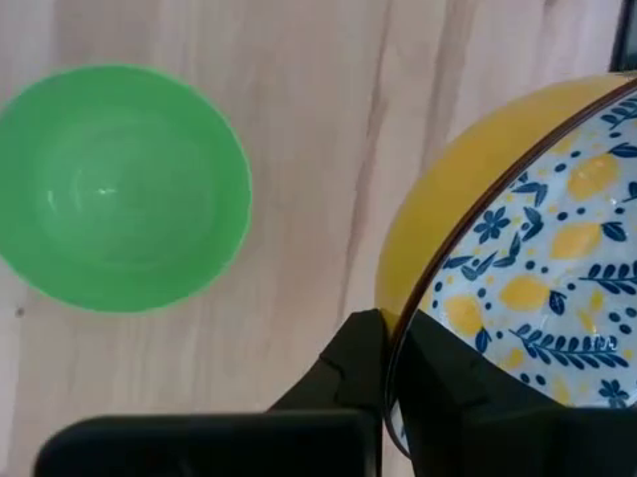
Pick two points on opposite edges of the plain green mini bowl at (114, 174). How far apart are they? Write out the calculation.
Actual span ≈ 11.7 cm
Edges: (114, 65), (114, 310)
Span in pixels = 310 - 65 = 245 px
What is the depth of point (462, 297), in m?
0.138
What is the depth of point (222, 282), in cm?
27.6
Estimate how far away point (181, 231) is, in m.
0.249
